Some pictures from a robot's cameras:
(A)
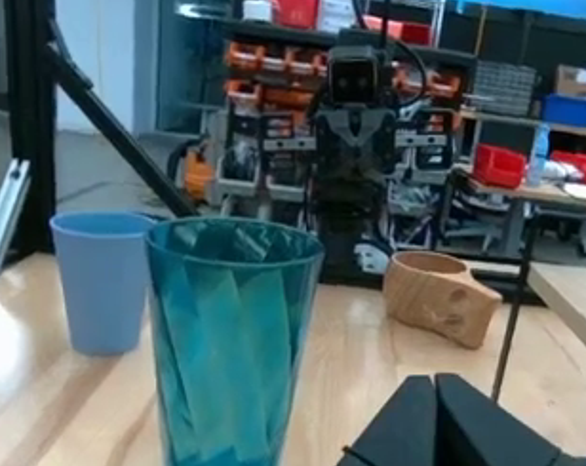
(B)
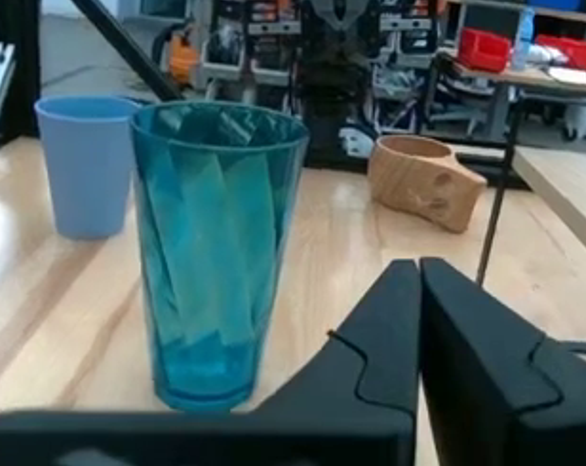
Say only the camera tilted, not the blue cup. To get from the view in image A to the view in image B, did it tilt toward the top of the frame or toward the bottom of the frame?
Toward the bottom of the frame.
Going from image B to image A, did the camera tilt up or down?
Up.
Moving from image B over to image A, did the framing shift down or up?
Up.
